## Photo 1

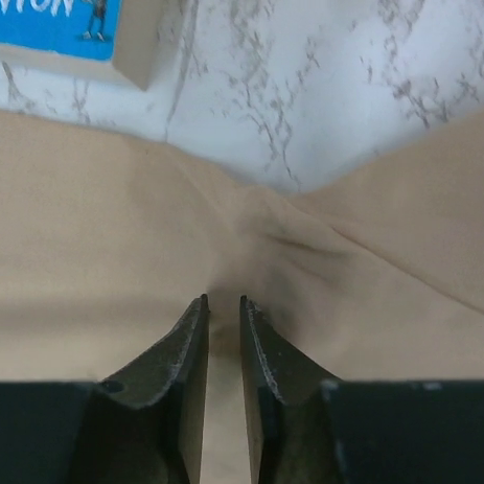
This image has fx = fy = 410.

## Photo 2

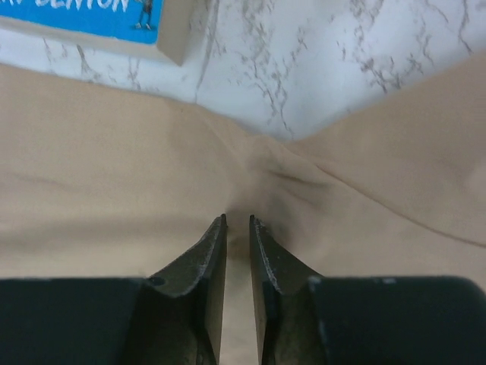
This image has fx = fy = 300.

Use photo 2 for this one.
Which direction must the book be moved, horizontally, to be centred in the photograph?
Right

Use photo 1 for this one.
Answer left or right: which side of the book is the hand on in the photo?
Right

